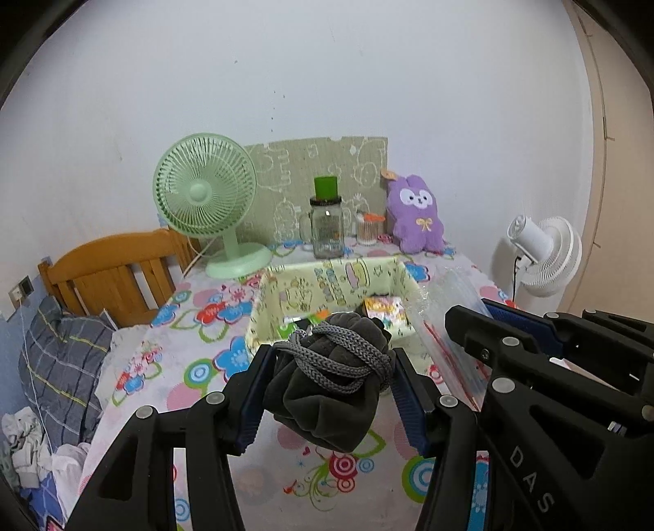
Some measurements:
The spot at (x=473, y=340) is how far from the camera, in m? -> 0.094 m
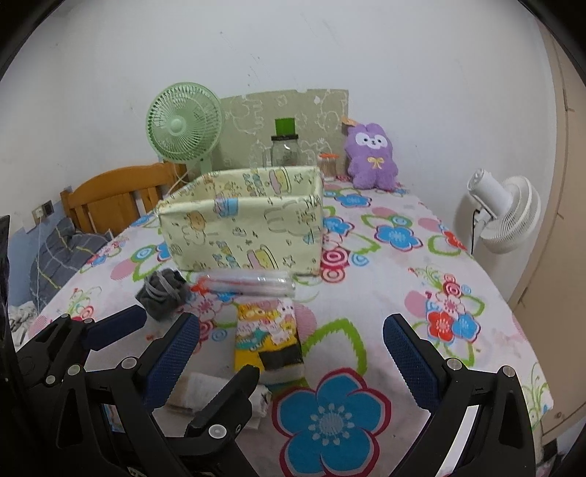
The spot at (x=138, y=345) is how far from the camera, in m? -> 0.181 m
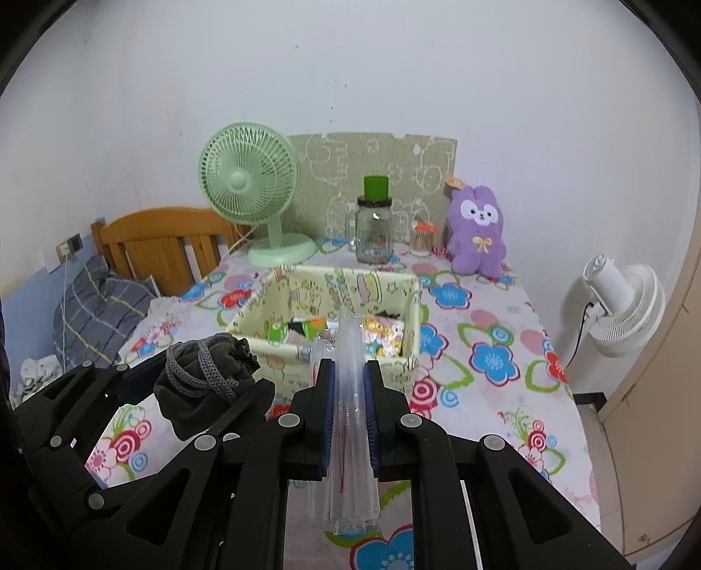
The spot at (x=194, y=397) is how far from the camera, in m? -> 0.107 m
